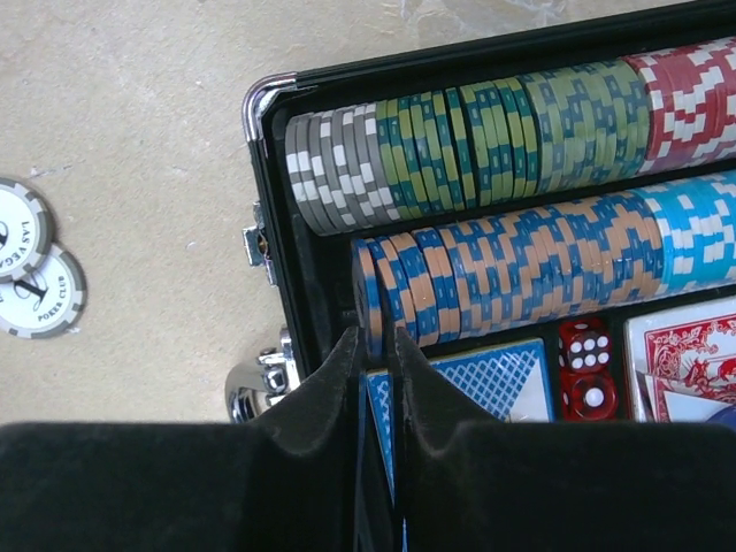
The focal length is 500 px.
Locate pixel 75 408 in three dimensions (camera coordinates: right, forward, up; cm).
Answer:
(-11.9, 20.3, -5.4)

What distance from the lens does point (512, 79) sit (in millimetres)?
155

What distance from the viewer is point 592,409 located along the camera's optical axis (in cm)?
18.1

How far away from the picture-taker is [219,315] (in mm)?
200

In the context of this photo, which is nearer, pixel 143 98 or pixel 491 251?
pixel 491 251

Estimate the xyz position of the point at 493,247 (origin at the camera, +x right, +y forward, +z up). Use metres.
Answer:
(0.040, 0.156, 0.009)

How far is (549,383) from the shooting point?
0.588ft

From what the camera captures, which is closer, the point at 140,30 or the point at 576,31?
the point at 576,31

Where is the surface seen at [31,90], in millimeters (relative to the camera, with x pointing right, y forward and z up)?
(-124, 187, 69)

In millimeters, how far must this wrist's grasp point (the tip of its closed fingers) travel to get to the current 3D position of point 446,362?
39

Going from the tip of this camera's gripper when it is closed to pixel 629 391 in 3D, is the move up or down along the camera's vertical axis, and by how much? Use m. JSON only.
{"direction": "down", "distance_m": 0.025}

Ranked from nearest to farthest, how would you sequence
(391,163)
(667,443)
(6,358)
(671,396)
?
(667,443)
(391,163)
(671,396)
(6,358)

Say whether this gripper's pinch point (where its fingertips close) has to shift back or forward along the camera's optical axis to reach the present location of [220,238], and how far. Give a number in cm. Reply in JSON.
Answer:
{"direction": "forward", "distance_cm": 4.7}

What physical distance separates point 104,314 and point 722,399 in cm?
23.8

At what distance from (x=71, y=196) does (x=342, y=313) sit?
115 mm

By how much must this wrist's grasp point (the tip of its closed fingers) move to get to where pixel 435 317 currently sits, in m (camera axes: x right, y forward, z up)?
(0.019, 0.007, 0.004)

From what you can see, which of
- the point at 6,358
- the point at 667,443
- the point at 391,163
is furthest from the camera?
the point at 6,358

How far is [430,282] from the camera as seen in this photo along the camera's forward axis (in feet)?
0.509

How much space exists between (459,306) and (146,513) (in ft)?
0.433

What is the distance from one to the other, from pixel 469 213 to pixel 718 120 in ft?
0.264

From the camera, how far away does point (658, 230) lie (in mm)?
154

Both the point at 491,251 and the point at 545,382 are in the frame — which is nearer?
the point at 491,251

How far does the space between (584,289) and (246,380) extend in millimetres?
130

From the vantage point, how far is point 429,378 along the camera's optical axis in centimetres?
10.0

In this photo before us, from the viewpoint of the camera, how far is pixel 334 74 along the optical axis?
0.520 feet

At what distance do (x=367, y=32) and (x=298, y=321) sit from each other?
0.111m

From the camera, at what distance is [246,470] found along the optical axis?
1.59 inches
